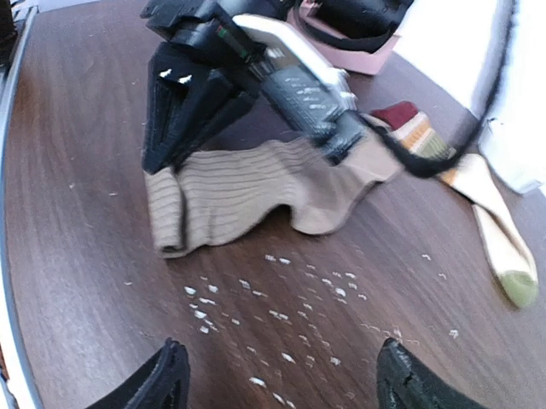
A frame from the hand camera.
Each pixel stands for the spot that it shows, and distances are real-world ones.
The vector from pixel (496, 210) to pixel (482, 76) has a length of 38 centimetres.
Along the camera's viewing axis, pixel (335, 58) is 36 centimetres out.
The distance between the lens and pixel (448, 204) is 26 centimetres.
